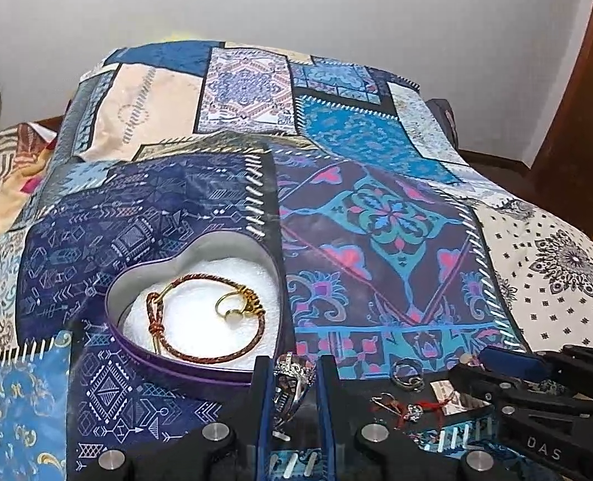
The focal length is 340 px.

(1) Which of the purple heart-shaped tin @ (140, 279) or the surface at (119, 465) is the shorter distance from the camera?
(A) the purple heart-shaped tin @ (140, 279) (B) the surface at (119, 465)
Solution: (B) the surface at (119, 465)
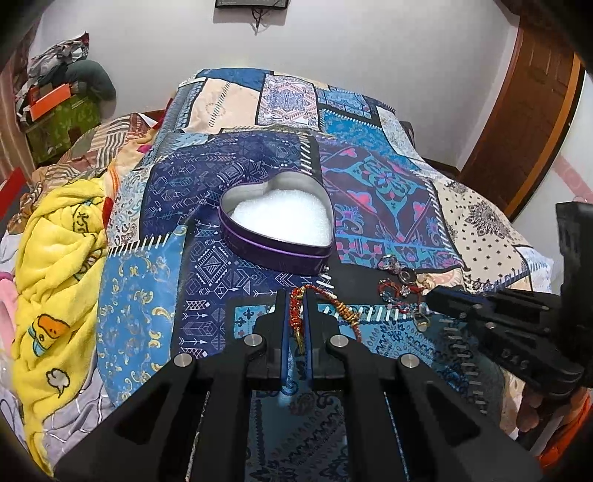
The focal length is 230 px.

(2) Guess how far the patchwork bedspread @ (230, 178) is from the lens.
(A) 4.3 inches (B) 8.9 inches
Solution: (B) 8.9 inches
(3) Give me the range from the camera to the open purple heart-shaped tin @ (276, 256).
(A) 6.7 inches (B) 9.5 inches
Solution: (A) 6.7 inches
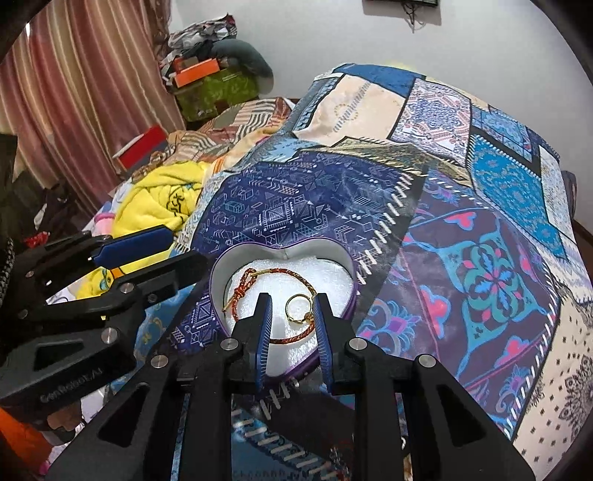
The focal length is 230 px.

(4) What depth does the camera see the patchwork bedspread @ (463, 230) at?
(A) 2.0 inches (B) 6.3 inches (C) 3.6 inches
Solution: (B) 6.3 inches
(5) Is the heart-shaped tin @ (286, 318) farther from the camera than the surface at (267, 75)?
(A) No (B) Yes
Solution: (A) No
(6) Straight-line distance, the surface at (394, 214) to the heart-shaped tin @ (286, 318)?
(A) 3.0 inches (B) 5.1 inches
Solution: (B) 5.1 inches
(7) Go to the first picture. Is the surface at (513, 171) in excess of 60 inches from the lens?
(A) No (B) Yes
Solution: (B) Yes
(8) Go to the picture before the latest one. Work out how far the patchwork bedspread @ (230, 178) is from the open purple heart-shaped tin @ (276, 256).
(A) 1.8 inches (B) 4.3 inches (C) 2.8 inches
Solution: (B) 4.3 inches
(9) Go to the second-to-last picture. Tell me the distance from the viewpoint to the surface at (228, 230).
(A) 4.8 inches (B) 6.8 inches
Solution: (B) 6.8 inches
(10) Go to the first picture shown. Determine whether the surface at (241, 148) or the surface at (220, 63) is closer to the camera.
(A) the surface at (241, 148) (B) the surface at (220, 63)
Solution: (A) the surface at (241, 148)
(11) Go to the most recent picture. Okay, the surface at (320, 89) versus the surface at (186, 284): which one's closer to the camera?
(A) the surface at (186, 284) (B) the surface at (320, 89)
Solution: (A) the surface at (186, 284)
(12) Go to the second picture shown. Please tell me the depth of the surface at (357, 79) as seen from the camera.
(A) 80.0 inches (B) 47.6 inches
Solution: (B) 47.6 inches
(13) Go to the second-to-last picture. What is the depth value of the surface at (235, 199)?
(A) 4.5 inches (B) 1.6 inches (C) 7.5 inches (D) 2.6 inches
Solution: (C) 7.5 inches
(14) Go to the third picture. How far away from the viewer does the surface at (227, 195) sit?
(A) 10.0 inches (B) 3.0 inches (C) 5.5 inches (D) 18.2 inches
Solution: (A) 10.0 inches
